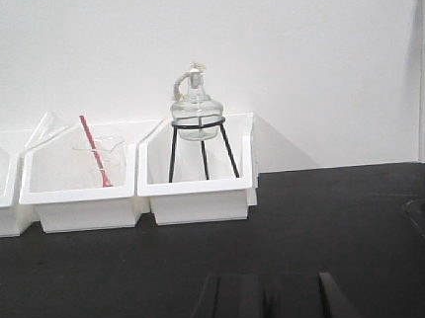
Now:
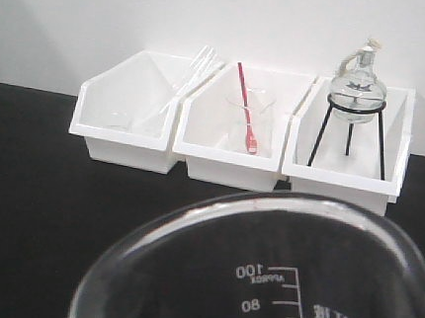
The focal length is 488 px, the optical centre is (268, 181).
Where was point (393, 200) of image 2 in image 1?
[254, 202]
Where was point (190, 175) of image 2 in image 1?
[46, 230]
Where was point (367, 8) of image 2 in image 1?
[190, 48]
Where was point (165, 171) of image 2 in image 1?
[17, 233]
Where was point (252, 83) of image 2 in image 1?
[101, 139]
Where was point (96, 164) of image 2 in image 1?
out of view
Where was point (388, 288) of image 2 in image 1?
on the gripper
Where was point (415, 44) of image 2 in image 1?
[241, 72]
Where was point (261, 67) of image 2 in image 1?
[107, 123]
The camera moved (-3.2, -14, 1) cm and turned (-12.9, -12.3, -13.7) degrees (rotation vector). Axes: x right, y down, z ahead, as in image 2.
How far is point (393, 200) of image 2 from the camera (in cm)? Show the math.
In image 1: (254, 202)
Lens distortion: small
Corrected for the turn = (254, 202) rotated by (12.9, 12.3, 13.7) degrees = (369, 100)
Shift in y = 100 - 200 = -100 px
Pixels from centre = 100 - 181 = -81 px
Depth = (focal length * move down - pixels from centre * move ahead) / shift = (488 * (-14) - (-81) * 1) / (-100) = (-6832 - (-81)) / (-100) = -6751 / (-100) = 67.5 cm
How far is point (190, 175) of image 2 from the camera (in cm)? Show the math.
In image 1: (46, 230)
Lens distortion: small
Corrected for the turn = (46, 230) rotated by (12.9, 12.3, 13.7) degrees = (168, 82)
Shift in y = 82 - 175 = -93 px
Pixels from centre = 82 - 181 = -99 px
Depth = (focal length * move down - pixels from centre * move ahead) / shift = (488 * (-14) - (-99) * 1) / (-93) = (-6832 - (-99)) / (-93) = -6733 / (-93) = 72.4 cm
